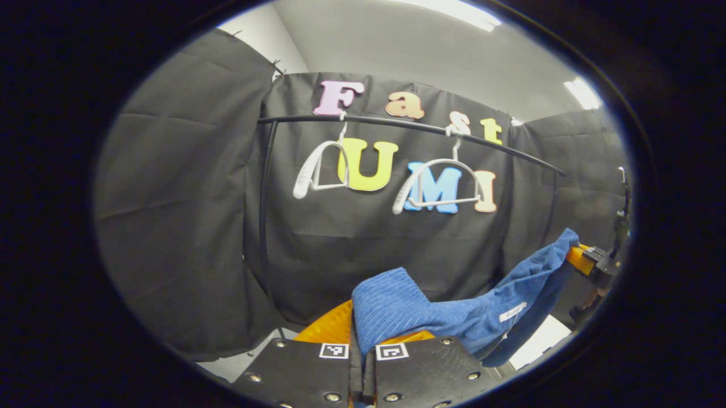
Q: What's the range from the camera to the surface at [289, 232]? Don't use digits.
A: eighty-six centimetres
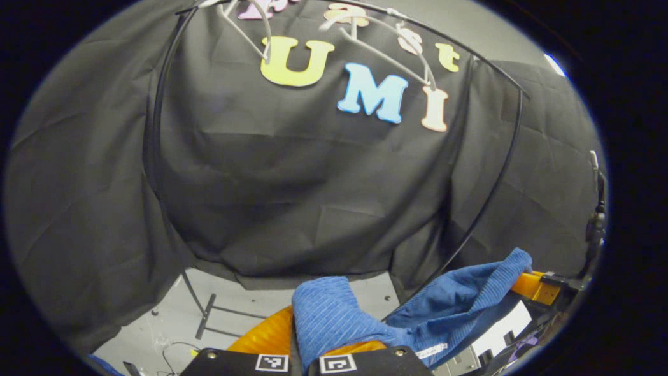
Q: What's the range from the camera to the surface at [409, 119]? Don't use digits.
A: ninety-nine centimetres
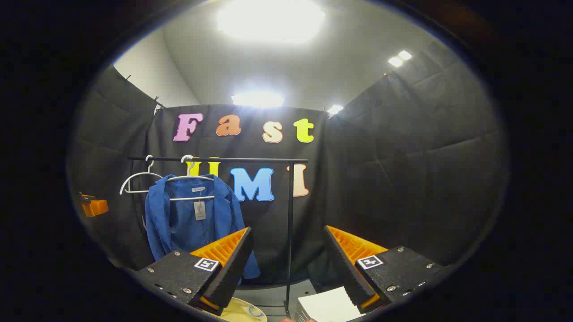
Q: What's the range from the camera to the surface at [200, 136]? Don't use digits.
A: one hundred nine centimetres
